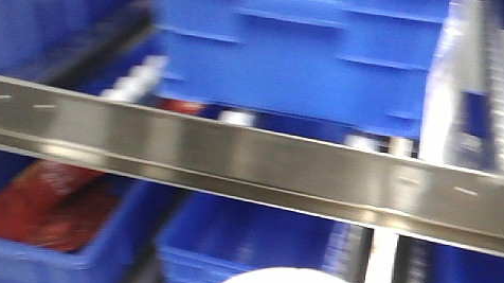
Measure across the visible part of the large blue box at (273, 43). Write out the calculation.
Physical span ≈ 28.7 cm
Edge pixels: (163, 43), (436, 43)
Span in pixels = 436 − 163 = 273 px
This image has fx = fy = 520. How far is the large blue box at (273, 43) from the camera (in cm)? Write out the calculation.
Distance from the camera = focal length × physical span ÷ span in pixels = 520 × 28.7 ÷ 273 = 54.7 cm
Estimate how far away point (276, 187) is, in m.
0.59
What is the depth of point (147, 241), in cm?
108.1
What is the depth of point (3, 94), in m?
0.63
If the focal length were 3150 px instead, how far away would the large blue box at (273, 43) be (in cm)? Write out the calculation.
Distance from the camera = focal length × physical span ÷ span in pixels = 3150 × 28.7 ÷ 273 = 331.2 cm
